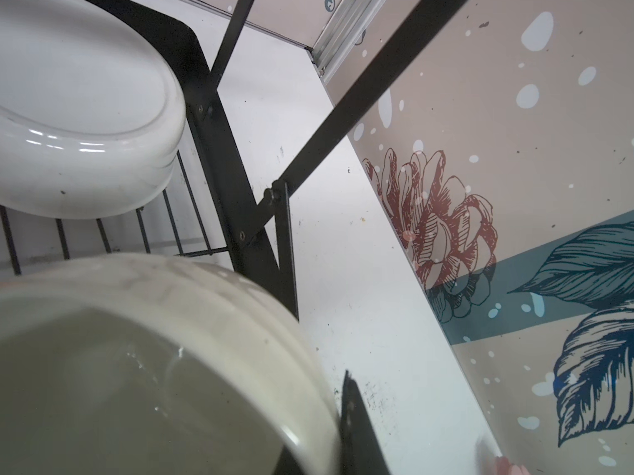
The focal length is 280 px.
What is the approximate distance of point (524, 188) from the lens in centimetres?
32.6

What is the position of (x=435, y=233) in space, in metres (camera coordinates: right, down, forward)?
(0.181, -0.006, 0.419)

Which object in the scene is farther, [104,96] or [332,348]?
[332,348]

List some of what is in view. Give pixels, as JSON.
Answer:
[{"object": "cream bowl", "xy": [106, 355]}]

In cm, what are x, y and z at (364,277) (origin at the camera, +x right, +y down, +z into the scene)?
(5.4, 4.2, 31.2)

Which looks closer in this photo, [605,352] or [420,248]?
[605,352]

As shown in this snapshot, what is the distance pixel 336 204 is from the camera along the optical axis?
1.104 feet

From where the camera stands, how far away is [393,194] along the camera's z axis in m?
0.461

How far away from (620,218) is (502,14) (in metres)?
0.248

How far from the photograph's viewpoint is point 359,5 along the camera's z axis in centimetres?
43.4

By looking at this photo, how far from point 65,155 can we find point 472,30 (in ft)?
1.399

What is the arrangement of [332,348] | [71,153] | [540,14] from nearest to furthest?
[71,153]
[332,348]
[540,14]

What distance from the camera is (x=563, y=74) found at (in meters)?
0.282

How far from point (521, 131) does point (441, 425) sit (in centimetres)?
32.2

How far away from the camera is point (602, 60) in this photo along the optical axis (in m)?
0.260

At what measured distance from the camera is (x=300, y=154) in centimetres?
13.0

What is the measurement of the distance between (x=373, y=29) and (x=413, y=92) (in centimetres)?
12.7

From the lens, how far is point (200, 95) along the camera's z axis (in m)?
0.204
